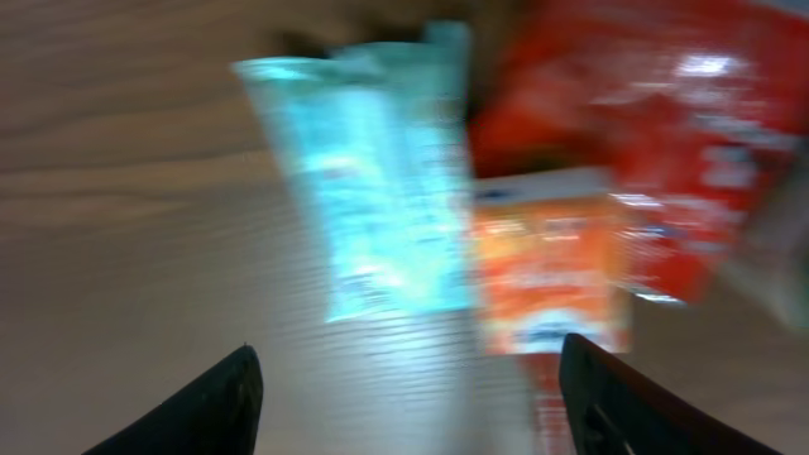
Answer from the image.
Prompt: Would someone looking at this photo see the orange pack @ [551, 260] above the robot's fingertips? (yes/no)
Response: Yes

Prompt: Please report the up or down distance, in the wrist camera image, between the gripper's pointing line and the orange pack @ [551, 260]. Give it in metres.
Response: Up: 0.002 meters

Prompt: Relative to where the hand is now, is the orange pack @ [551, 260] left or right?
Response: Right

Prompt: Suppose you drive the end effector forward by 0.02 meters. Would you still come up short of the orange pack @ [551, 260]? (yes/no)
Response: Yes

